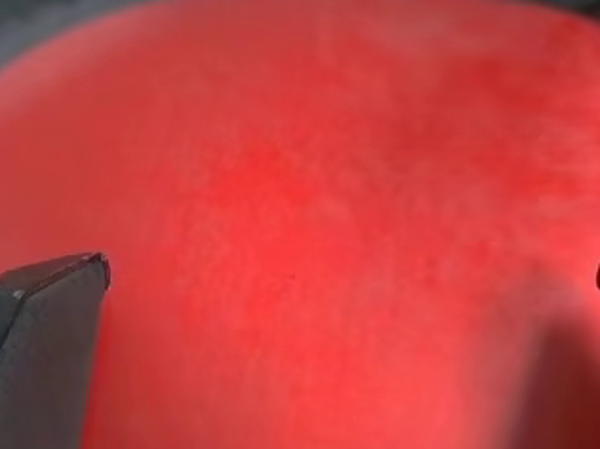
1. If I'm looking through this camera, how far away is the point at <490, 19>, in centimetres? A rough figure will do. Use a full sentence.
Seen from the camera, the point at <490, 19> lies at a depth of 15 cm.
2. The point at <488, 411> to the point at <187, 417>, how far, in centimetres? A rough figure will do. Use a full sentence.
The point at <488, 411> and the point at <187, 417> sit about 4 cm from each other.
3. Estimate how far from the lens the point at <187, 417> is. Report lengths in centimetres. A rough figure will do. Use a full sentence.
From where the picture was taken, the point at <187, 417> is about 10 cm away.
